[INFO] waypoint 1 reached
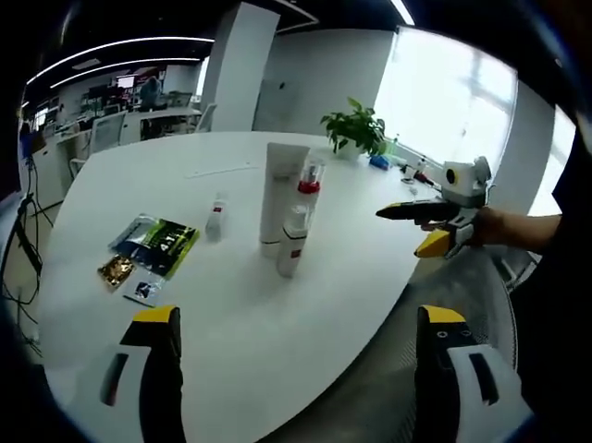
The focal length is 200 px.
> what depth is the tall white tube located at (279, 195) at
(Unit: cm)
26.3cm
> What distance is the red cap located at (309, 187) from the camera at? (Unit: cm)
28.4cm
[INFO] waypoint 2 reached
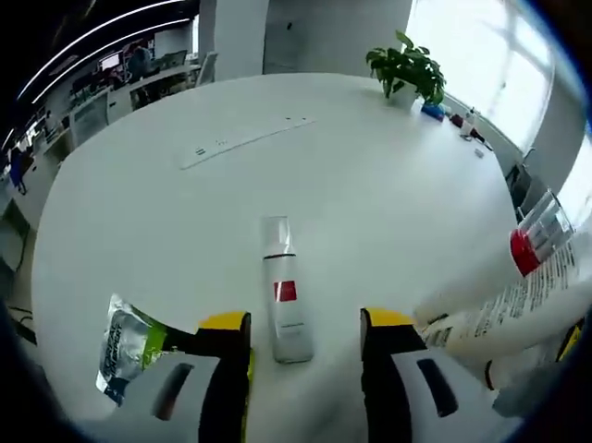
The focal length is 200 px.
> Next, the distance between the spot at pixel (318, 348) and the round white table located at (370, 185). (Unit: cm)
21.9cm
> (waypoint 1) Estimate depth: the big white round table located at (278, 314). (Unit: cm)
24.3cm
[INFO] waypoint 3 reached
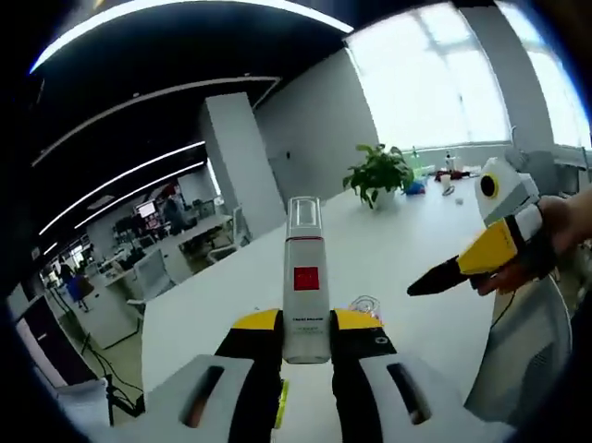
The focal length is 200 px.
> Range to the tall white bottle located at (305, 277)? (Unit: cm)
10.9cm
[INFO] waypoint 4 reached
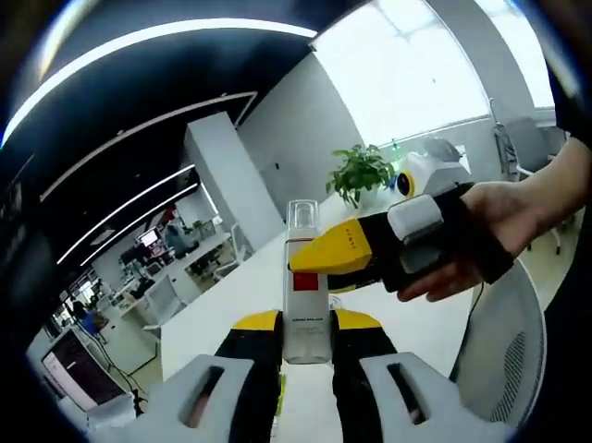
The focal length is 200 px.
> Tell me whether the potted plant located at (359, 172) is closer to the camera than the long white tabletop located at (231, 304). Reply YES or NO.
NO
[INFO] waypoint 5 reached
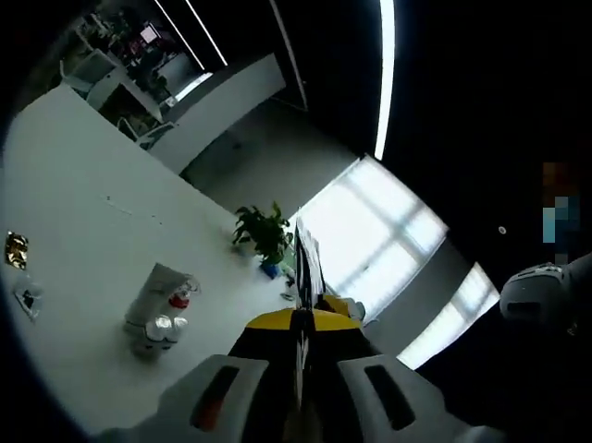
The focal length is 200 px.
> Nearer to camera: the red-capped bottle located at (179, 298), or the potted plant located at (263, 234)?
the red-capped bottle
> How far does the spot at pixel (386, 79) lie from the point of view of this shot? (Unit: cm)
132.2cm
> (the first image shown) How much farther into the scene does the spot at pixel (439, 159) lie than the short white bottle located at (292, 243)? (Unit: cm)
152.3cm
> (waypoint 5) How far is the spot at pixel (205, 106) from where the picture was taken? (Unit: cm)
221.2cm
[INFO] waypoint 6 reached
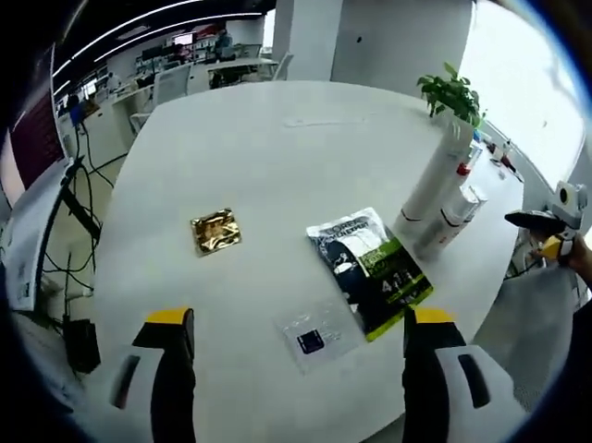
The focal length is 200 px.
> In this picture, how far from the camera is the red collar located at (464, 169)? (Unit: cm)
18.3cm
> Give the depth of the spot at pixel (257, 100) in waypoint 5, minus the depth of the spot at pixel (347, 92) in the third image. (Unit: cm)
48.4cm
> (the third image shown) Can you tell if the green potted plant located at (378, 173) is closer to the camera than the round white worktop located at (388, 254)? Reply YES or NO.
NO
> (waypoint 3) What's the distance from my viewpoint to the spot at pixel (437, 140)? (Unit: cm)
169.0cm
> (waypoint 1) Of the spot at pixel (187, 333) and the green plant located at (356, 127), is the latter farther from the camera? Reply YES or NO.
YES
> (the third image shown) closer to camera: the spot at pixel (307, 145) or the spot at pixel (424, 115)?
the spot at pixel (424, 115)
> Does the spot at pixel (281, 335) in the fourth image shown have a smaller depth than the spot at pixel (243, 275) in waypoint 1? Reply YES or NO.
YES
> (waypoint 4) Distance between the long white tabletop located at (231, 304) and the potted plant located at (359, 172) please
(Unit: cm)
89.0cm
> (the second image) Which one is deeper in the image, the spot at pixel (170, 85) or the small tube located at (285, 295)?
the spot at pixel (170, 85)
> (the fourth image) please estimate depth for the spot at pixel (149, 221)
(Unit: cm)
430.8cm
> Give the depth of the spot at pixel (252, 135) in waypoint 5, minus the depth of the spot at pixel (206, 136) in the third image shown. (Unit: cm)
51.9cm
